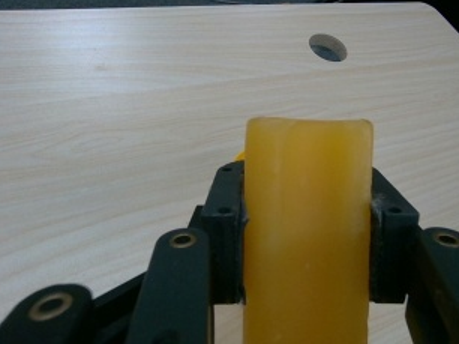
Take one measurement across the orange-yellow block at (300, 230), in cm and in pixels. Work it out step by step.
Real size ≈ 2.9 cm
Edges: (245, 230), (368, 231)
Size in the image = sqrt((368 - 245)^2 + (231 - 230)^2) = 123 px
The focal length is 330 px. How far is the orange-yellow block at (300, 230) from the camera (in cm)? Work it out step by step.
Distance = focal length * real size / size in the image = 330 * 2.9 / 123 = 7.8 cm
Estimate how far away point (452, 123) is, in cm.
37.2
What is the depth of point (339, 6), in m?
0.43
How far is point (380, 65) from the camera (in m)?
0.39
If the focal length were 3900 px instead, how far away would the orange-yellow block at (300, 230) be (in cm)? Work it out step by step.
Distance = focal length * real size / size in the image = 3900 * 2.9 / 123 = 92.0 cm
